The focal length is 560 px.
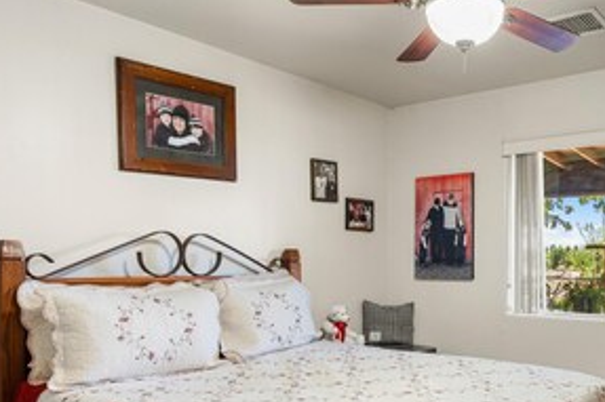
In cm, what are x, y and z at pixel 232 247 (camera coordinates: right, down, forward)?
(-37, 29, 360)

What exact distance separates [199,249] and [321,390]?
1.48 m

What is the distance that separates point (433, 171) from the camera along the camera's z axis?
421 cm

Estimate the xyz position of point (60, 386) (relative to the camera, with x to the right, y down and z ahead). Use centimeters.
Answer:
(-89, 73, 245)

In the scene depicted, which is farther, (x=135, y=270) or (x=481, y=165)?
(x=481, y=165)

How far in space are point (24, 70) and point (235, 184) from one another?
1162 mm

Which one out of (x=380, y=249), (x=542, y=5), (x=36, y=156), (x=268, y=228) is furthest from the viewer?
(x=380, y=249)

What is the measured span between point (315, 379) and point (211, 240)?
4.43ft

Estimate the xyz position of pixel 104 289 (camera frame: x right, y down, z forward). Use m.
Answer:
(-0.82, 0.40, 2.75)

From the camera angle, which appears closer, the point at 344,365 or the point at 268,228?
the point at 344,365

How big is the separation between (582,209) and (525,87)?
937 millimetres

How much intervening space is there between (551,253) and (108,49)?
9.50ft

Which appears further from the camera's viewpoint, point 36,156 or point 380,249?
point 380,249

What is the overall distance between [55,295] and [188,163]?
1081 mm

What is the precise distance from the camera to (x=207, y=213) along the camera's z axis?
3.51m

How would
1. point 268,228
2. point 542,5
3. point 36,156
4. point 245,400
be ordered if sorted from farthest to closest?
point 268,228 > point 36,156 > point 542,5 > point 245,400

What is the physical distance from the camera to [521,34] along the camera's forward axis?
6.95ft

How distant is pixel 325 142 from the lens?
13.5ft

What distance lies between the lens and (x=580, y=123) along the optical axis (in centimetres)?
336

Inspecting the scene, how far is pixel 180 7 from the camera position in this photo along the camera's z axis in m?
3.06

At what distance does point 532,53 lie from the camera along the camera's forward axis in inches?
123

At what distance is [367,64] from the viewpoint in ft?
11.8

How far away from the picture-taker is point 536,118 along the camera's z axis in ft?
11.8
